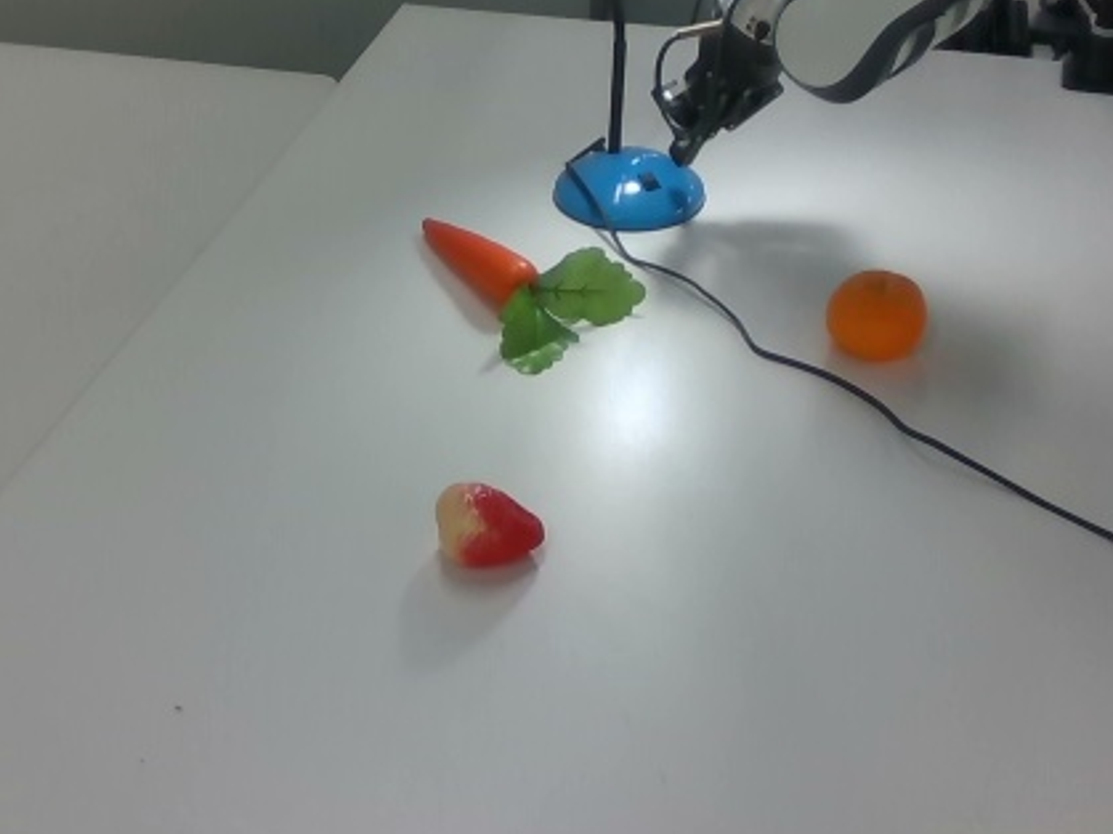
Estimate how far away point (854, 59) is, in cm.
111.2
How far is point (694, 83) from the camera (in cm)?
133.6
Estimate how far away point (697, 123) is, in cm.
138.7
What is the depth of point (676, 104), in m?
1.36
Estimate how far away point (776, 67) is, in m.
1.31
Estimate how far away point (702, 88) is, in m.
1.34
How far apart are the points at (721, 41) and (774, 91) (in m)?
0.12
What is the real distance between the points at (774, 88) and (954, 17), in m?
0.24
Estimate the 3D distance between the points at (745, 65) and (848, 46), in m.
0.20
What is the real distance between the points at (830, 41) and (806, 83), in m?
0.04
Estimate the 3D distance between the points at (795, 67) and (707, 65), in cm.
18.5
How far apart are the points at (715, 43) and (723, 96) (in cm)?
5.7
